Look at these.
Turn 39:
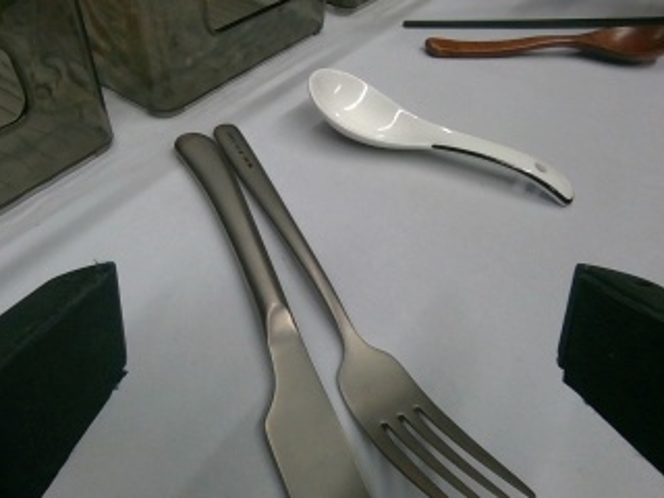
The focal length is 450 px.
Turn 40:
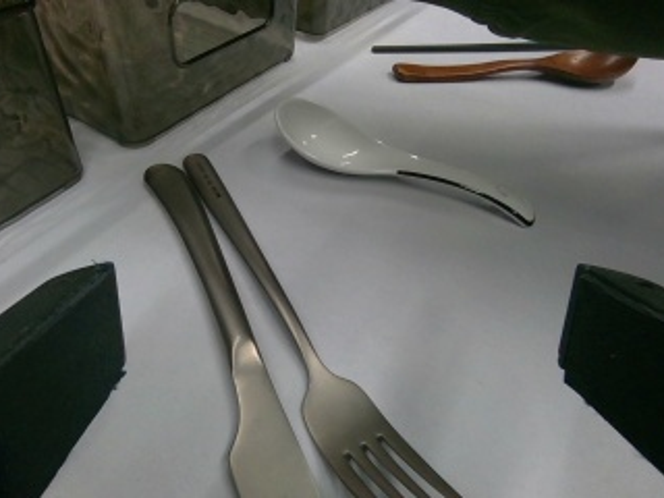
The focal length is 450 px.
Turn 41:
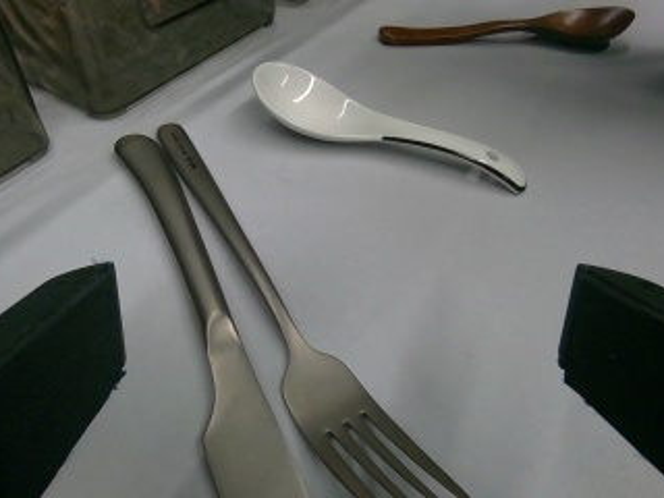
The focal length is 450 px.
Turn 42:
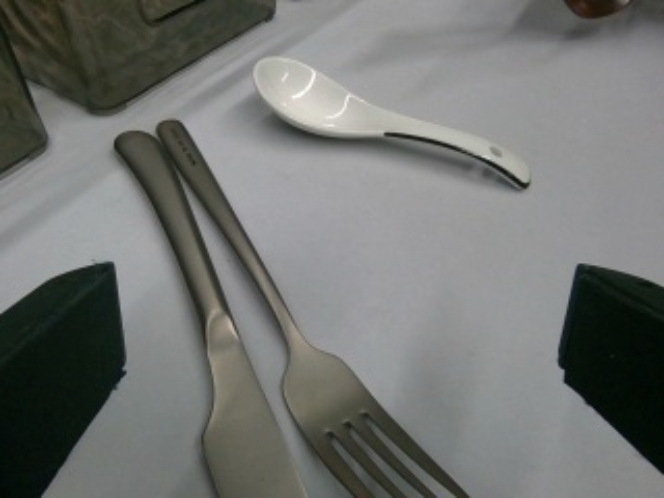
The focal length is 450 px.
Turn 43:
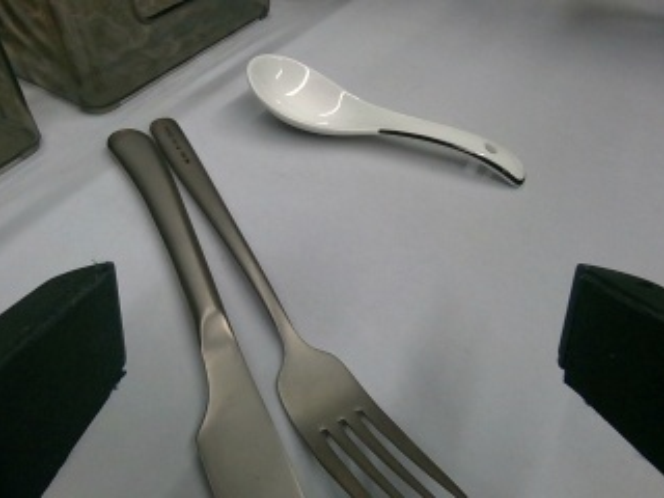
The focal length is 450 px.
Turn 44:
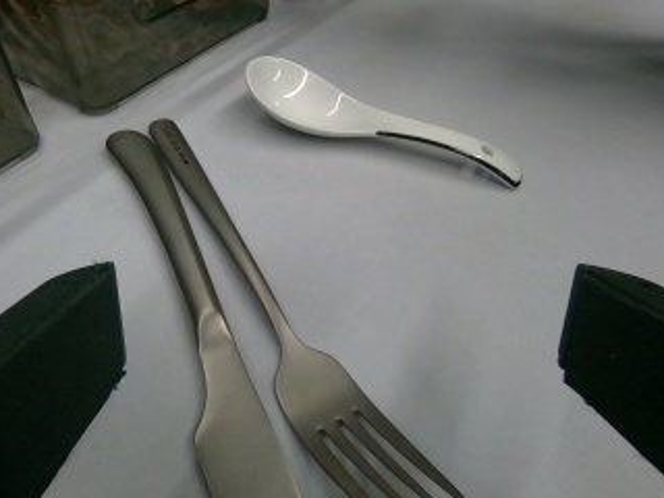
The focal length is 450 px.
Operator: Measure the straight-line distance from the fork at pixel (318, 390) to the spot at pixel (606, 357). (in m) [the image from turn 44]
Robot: Roughly 0.078 metres.
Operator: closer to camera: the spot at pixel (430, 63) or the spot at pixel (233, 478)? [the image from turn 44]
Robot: Going with the spot at pixel (233, 478).
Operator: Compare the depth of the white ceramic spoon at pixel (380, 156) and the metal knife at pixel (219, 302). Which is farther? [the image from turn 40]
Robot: the white ceramic spoon
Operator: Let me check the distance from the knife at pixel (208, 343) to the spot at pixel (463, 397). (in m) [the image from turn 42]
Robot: Just about 0.080 metres.
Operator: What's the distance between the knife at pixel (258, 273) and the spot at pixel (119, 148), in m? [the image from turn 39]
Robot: Close to 0.099 metres.
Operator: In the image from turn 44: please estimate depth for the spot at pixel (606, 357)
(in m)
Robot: 0.077 metres or so.
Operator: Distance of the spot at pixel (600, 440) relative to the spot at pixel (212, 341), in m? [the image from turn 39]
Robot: My estimate is 0.123 metres.
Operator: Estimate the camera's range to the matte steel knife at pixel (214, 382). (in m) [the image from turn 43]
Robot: That's 0.129 metres.
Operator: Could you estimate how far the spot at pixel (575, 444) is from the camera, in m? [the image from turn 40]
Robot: It's roughly 0.150 metres from the lens.
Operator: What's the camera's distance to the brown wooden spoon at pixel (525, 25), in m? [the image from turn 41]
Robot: Around 0.311 metres.
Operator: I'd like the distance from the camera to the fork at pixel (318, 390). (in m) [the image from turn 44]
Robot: Approximately 0.133 metres.
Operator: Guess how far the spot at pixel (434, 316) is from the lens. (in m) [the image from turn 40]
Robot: About 0.176 metres from the camera.
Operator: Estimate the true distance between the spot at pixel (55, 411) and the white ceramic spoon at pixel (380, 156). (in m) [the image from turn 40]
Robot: That's roughly 0.188 metres.
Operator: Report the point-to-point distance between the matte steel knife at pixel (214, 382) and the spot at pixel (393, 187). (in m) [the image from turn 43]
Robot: Around 0.112 metres.
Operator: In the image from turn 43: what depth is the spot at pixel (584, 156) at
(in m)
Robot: Maybe 0.229 metres.
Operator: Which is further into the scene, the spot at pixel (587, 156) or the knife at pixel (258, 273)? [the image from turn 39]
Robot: The spot at pixel (587, 156) sits farther back.
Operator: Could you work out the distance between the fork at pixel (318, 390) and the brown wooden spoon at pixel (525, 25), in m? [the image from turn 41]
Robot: Best guess: 0.294 metres.
